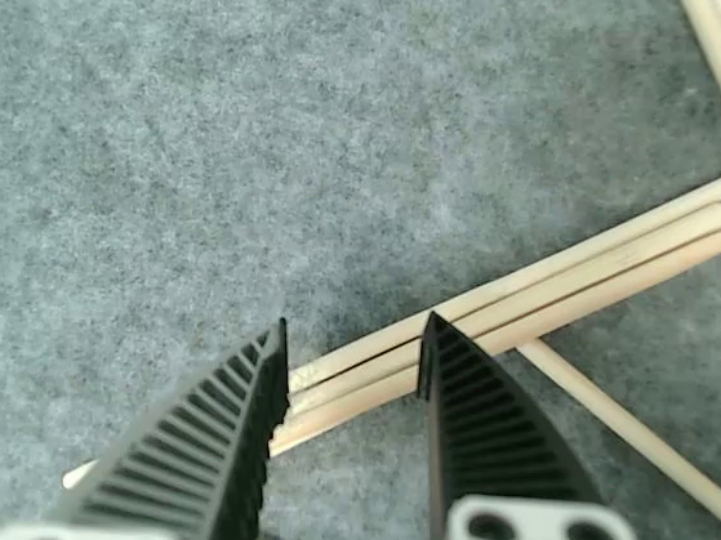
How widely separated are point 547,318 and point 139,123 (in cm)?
12.2

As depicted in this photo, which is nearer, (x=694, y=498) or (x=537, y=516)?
(x=537, y=516)

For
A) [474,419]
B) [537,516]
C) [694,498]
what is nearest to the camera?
[537,516]

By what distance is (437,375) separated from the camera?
0.364 feet

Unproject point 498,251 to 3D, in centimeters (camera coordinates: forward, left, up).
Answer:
(15.5, -3.7, 0.5)

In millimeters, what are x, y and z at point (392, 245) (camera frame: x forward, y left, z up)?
(157, -9, 7)

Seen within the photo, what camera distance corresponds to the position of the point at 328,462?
15.3 centimetres

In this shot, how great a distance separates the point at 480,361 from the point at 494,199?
57 millimetres

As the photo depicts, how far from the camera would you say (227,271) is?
0.520ft

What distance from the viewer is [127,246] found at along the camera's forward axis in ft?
0.53

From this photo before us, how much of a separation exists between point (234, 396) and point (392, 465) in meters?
0.06

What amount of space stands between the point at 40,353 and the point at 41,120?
0.216 feet

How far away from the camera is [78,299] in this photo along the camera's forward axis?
0.16 metres

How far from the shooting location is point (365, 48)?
0.529 ft

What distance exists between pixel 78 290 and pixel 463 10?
0.431ft

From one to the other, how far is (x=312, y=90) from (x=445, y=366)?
8.8cm

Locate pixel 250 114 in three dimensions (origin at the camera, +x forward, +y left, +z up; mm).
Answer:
(161, 30, 43)

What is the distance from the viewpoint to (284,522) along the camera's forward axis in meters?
0.15

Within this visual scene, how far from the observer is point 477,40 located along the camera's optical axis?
0.16m

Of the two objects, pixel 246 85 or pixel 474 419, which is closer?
pixel 474 419

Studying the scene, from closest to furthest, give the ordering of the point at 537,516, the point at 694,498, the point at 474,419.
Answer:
the point at 537,516 → the point at 474,419 → the point at 694,498

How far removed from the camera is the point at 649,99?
6.19 inches

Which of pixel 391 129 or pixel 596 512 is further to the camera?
pixel 391 129
